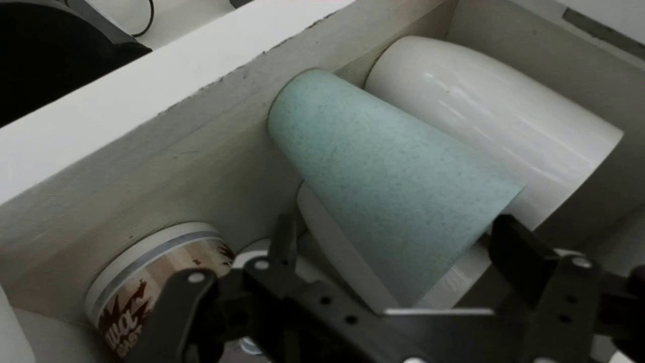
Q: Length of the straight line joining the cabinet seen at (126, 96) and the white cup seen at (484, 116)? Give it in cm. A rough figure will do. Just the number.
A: 19
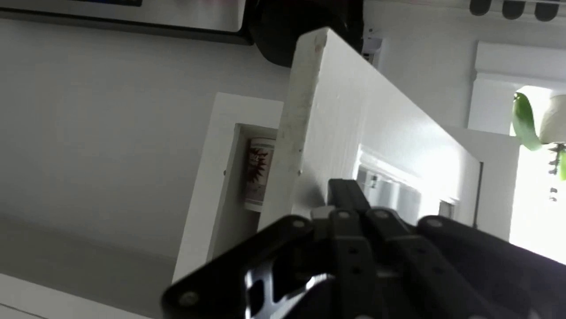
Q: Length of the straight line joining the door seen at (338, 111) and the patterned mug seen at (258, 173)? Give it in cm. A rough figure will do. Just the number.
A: 33
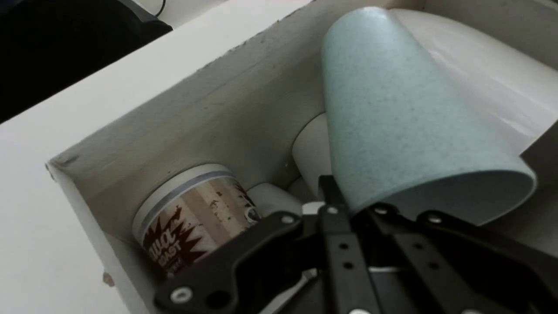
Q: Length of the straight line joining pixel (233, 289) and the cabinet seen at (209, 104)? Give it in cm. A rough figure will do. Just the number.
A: 15
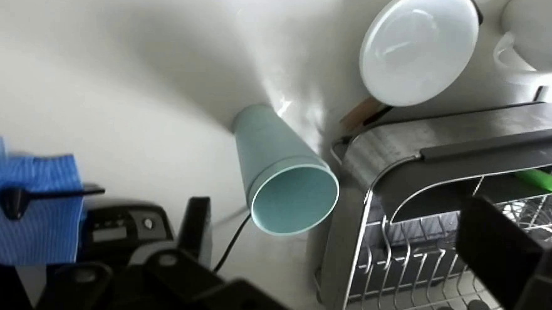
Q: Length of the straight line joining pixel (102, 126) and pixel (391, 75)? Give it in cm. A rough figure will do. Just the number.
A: 32
